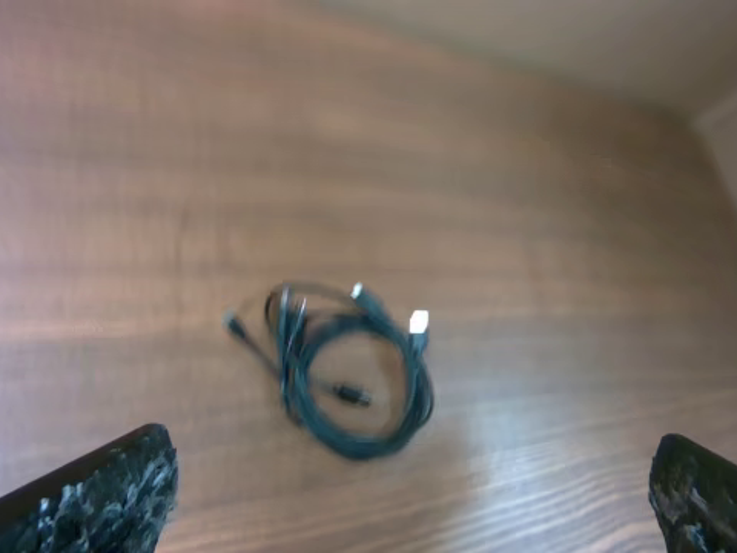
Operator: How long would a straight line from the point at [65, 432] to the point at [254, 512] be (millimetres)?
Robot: 129 millimetres
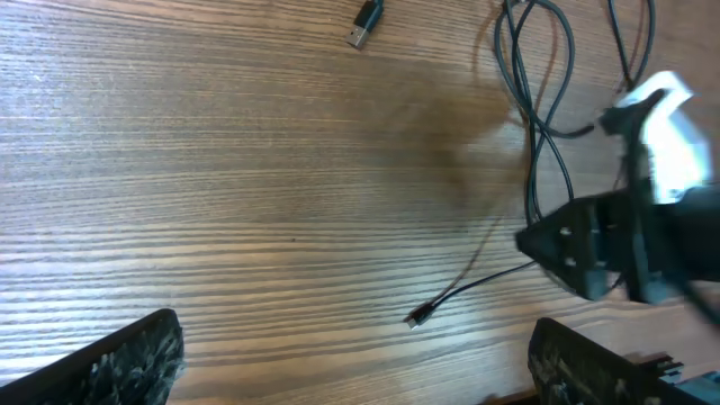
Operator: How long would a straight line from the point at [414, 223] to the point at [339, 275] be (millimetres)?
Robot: 75 millimetres
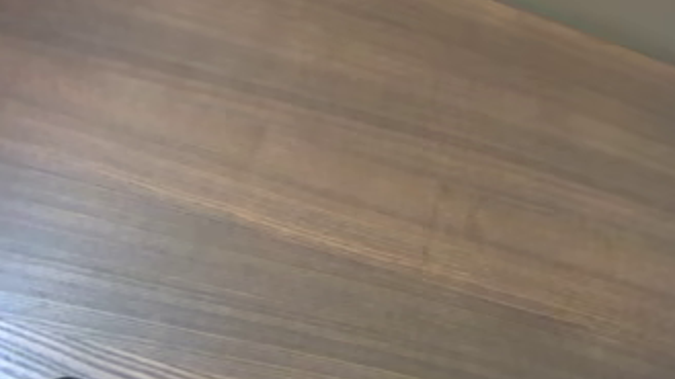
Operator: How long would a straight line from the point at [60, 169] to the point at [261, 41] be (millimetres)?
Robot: 219 millimetres
